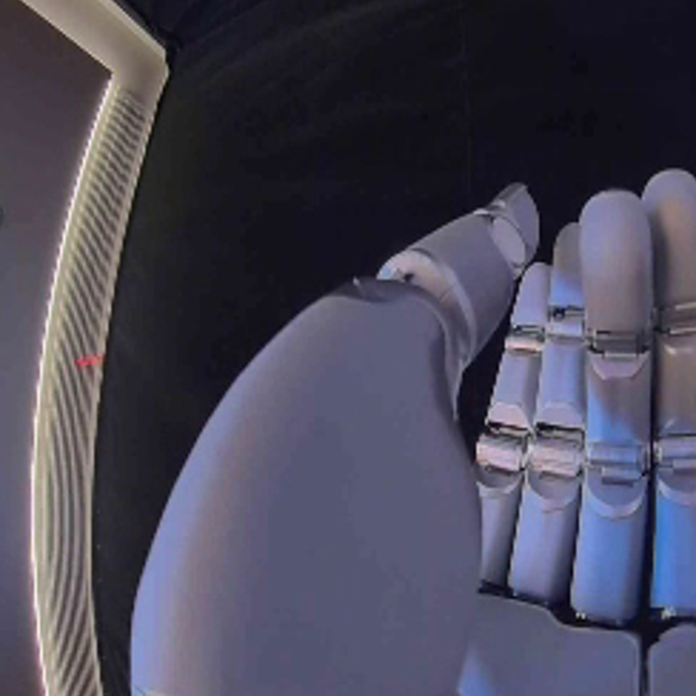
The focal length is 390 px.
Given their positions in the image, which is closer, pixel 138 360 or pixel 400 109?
pixel 400 109

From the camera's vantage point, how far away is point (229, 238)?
3.119ft

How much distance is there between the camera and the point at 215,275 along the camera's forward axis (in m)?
0.961

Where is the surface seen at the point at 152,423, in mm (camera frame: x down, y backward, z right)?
(165, -1053, -567)

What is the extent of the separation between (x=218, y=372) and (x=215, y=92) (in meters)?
0.806

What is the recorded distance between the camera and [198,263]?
3.364 feet

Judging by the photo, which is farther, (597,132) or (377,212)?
(377,212)

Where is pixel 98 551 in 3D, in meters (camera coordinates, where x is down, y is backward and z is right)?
(0.566, -1.211, -0.936)

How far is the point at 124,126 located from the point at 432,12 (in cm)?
139.0

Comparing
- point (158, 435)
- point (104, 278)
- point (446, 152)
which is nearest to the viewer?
point (446, 152)

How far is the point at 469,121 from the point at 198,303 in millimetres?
739

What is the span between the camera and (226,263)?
0.937 m

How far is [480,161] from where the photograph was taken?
0.574 meters

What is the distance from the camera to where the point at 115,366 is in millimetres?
1280

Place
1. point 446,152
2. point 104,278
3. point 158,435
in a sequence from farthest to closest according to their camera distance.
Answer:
point 104,278, point 158,435, point 446,152

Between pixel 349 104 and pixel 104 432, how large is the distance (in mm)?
1200

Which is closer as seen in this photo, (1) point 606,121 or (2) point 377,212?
(1) point 606,121

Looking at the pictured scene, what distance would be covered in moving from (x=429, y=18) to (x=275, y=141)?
0.428 metres

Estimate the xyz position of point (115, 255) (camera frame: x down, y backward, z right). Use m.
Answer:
(-0.285, -1.378, -0.909)

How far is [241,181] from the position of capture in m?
0.971

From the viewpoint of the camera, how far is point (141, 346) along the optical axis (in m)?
1.163

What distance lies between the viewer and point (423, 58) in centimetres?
68.6

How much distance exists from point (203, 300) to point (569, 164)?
853 mm
